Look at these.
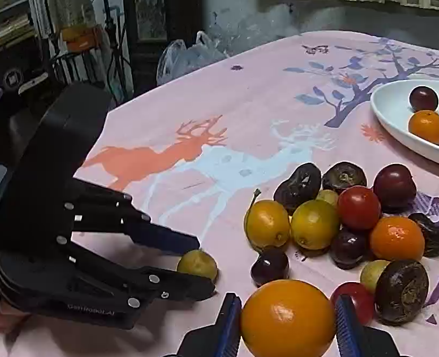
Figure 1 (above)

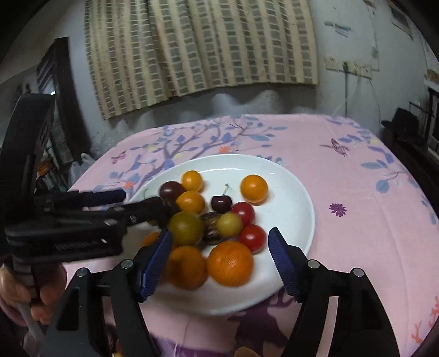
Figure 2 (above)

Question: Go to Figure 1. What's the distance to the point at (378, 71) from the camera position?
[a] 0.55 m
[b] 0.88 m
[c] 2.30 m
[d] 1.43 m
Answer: [a] 0.55 m

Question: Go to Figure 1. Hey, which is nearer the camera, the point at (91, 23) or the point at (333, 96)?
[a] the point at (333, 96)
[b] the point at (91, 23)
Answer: [a] the point at (333, 96)

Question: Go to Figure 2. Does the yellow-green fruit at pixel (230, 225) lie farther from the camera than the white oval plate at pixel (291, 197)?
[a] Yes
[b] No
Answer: [b] No

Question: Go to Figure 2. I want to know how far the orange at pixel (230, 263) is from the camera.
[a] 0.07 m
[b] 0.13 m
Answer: [b] 0.13 m

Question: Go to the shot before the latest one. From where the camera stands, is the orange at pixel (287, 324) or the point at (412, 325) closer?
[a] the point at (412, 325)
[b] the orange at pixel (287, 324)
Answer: [b] the orange at pixel (287, 324)

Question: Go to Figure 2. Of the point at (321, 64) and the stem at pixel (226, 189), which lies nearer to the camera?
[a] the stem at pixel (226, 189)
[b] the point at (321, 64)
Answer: [a] the stem at pixel (226, 189)

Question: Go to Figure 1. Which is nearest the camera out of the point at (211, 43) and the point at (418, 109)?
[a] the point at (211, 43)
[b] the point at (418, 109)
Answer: [b] the point at (418, 109)

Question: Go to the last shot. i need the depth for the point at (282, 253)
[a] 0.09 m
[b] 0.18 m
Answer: [a] 0.09 m

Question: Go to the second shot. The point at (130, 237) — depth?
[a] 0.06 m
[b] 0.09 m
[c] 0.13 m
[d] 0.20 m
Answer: [d] 0.20 m

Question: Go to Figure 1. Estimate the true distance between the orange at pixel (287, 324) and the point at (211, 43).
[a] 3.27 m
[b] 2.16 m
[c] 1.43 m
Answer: [c] 1.43 m

